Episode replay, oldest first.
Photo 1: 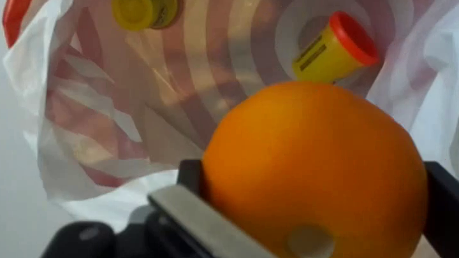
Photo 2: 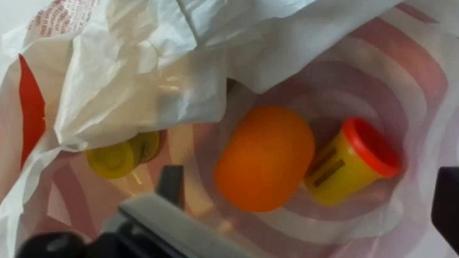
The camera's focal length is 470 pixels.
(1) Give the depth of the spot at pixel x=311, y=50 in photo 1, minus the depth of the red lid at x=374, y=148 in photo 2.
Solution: 7.2 centimeters
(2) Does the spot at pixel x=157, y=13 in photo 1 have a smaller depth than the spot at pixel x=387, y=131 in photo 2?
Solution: no
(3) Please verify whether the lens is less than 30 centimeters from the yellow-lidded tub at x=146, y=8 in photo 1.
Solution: no
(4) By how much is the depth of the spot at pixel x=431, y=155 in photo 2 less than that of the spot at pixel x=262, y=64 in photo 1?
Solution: 13.0 centimeters
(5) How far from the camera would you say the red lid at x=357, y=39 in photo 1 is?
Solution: 34.9 centimeters
